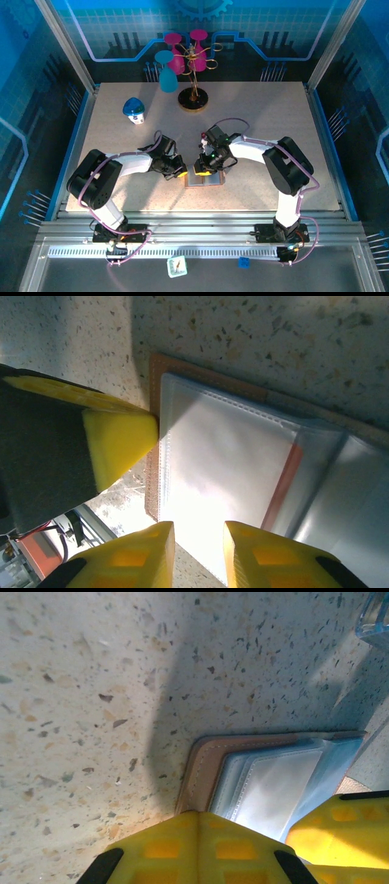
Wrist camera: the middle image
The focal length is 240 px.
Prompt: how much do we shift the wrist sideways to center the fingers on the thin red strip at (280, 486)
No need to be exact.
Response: 3 cm right.

